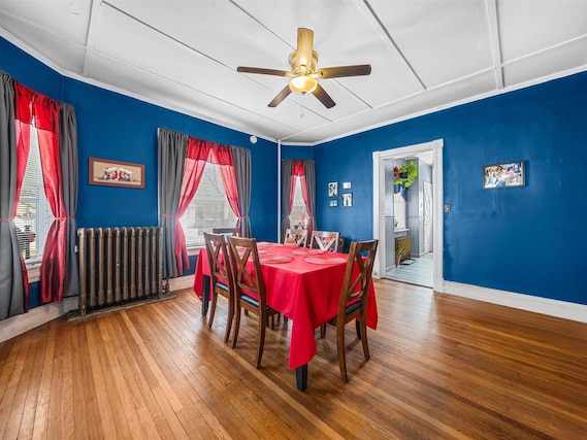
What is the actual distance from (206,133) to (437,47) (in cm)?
330

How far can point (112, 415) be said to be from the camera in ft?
4.52

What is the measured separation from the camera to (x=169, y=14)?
1.91 meters

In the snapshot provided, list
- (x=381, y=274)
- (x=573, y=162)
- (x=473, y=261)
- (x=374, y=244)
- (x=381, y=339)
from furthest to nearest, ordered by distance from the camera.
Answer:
(x=381, y=274), (x=473, y=261), (x=573, y=162), (x=381, y=339), (x=374, y=244)

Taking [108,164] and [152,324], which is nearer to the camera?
[152,324]

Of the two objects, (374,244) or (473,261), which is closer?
(374,244)

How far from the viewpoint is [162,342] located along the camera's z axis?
2.17m

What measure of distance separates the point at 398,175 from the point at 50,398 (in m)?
6.35

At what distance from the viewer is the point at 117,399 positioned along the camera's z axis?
150cm

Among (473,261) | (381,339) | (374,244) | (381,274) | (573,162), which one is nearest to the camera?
(374,244)

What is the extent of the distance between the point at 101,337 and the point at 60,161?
1936 millimetres

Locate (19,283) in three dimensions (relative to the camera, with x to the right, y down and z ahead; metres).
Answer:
(-2.49, 0.58, 2.13)

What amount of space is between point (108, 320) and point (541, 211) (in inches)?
201

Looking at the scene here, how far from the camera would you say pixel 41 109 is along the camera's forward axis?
95.1 inches

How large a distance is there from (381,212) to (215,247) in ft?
10.3

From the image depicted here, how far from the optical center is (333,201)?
5054 mm

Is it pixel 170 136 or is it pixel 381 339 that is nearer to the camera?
pixel 381 339

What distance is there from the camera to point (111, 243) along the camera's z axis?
112 inches

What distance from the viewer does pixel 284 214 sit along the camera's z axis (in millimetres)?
5177

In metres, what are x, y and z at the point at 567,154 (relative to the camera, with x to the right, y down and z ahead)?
(3.09, -0.75, 2.76)

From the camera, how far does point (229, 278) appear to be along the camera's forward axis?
2.17 meters

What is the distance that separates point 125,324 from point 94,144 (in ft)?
7.14

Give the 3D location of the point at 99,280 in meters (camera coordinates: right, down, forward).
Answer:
(-2.25, 0.70, 2.74)
